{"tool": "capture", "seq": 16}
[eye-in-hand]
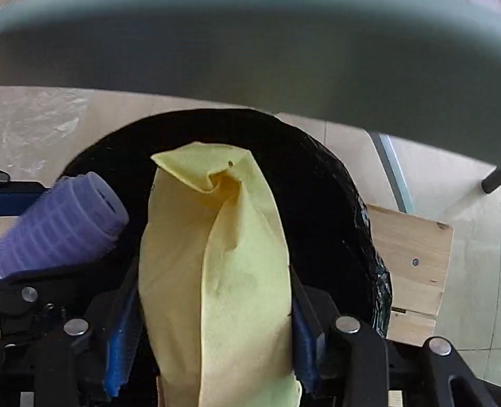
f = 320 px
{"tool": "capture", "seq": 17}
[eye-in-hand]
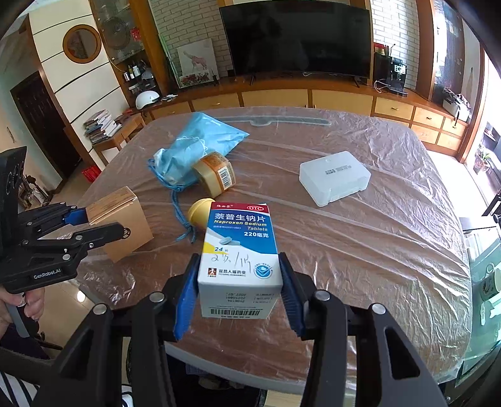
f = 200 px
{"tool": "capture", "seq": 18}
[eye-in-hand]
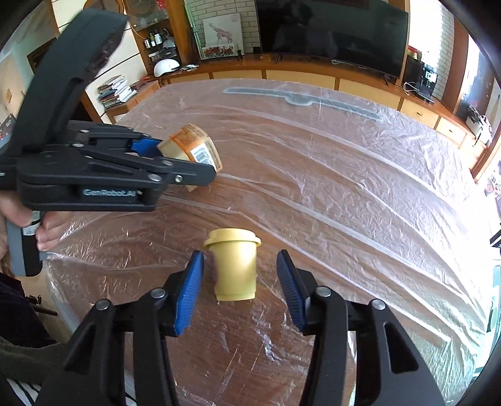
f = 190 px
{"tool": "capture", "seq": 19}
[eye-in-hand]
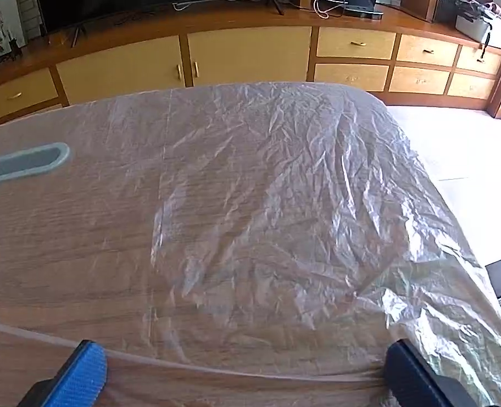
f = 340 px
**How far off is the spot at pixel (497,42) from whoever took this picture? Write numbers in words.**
One hundred forty-eight centimetres

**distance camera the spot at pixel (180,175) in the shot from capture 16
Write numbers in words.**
Nine centimetres

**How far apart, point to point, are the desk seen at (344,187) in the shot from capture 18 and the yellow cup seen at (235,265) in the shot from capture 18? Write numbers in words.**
Twelve centimetres

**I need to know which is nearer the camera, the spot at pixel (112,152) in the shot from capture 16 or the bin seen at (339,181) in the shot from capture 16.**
The bin seen at (339,181) in the shot from capture 16

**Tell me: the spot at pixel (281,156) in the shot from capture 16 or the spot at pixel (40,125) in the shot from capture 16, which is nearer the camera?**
The spot at pixel (281,156) in the shot from capture 16

